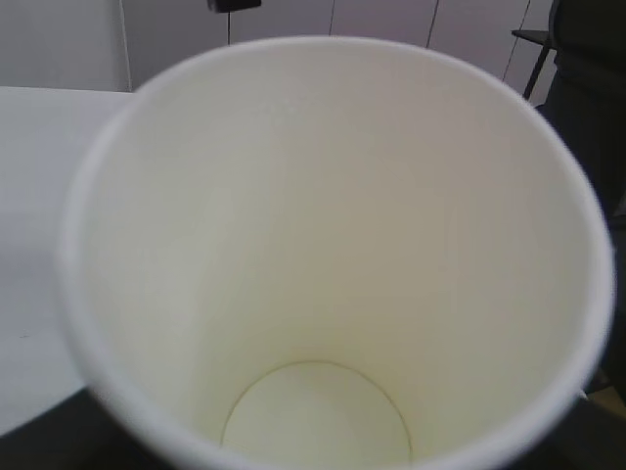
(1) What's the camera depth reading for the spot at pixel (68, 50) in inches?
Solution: About 36 inches.
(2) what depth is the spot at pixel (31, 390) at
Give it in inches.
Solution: About 11 inches.
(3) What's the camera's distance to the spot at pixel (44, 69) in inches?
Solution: About 36 inches.
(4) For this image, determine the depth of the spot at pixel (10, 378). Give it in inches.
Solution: About 11 inches.
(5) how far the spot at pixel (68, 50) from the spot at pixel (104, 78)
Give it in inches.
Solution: About 3 inches.
